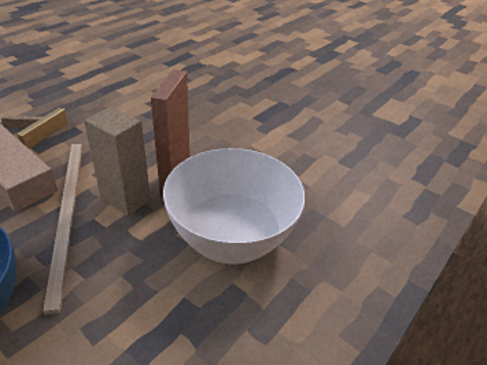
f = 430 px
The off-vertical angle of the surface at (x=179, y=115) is 0 deg.
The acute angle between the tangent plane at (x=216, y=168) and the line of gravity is 19 deg.
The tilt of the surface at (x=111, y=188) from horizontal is 90 deg.
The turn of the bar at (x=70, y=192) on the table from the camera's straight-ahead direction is 14 deg.
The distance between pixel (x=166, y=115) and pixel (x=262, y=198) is 14.0 cm.
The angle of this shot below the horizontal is 40 deg.
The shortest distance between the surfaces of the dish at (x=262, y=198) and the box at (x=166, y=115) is 1.2 cm.
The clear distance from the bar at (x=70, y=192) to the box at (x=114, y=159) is 2.8 cm.
